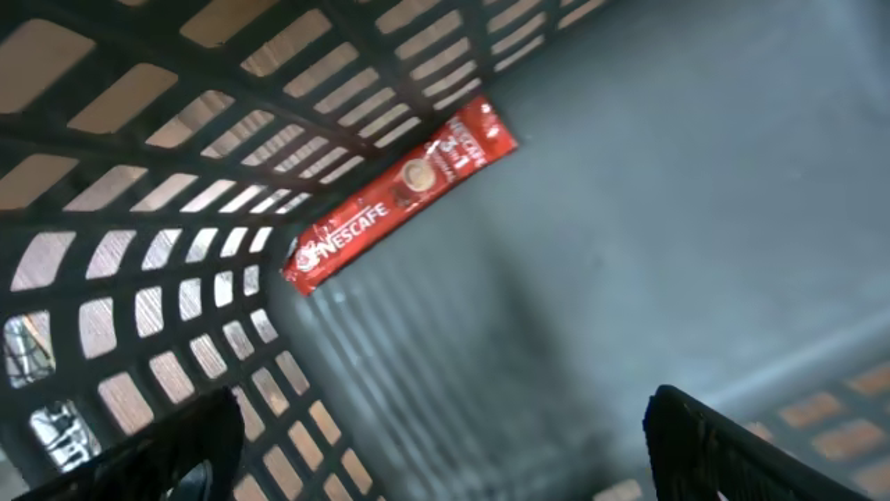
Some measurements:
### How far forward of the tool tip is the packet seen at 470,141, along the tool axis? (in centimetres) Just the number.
17.8

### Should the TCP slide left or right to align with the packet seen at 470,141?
right

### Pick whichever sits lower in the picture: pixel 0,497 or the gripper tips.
pixel 0,497

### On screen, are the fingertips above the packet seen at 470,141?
no

